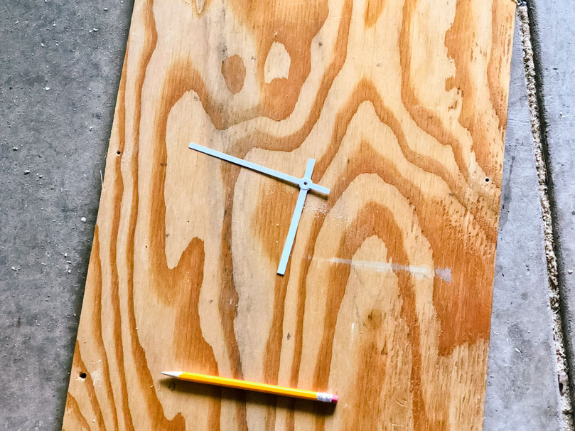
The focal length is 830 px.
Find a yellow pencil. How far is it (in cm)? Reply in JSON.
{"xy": [254, 386], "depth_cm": 88.5}
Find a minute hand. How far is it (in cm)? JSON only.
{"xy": [257, 167], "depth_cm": 91.6}
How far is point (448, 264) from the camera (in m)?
0.900
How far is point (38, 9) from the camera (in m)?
1.020
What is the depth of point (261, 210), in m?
0.914
